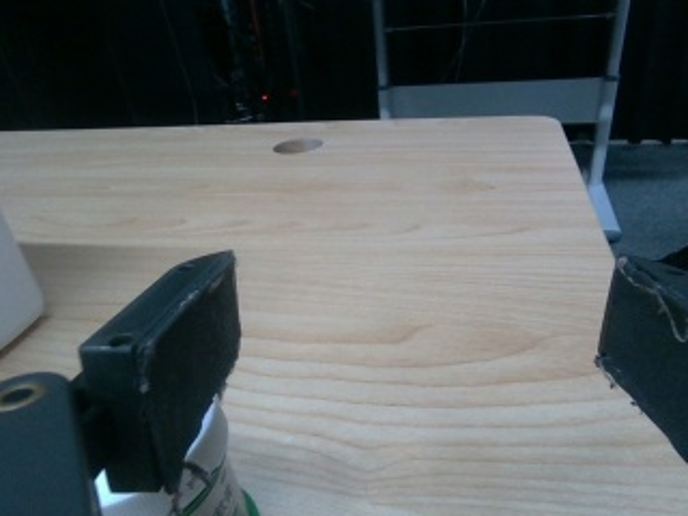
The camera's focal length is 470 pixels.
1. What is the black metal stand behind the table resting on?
The stand is light grey, not black; it rests on the floor.
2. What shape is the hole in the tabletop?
Round
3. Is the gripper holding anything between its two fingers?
No, the space between the two fingers is empty.
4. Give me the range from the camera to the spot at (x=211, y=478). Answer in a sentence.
Relative to the camera, the spot at (x=211, y=478) sits at a depth of 9.5 cm.
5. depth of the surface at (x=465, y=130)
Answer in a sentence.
The camera sees the surface at (x=465, y=130) at a depth of 45.8 cm.
